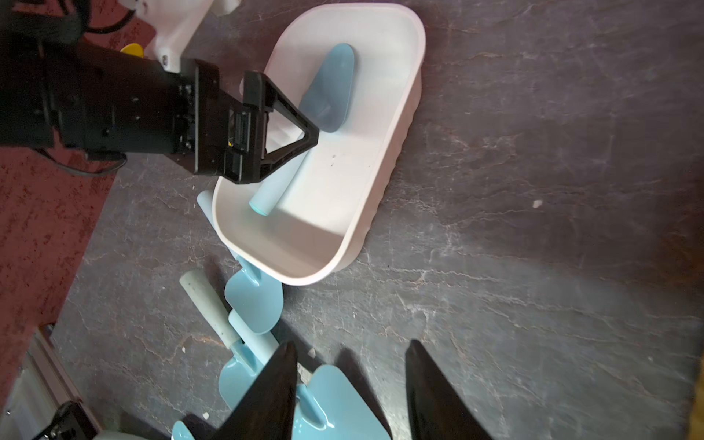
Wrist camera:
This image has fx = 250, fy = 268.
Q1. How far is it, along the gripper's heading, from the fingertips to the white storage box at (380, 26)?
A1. About 23 centimeters.

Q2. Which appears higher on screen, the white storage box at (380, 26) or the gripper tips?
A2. In the picture, the white storage box at (380, 26) appears higher than the gripper tips.

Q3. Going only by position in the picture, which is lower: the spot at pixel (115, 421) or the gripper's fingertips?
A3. The spot at pixel (115, 421) is lower in the picture.

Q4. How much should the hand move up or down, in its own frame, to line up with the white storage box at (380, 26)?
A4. You'd move 13 centimeters up.

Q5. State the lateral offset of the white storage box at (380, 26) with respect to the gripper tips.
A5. 3 centimeters right, approximately.

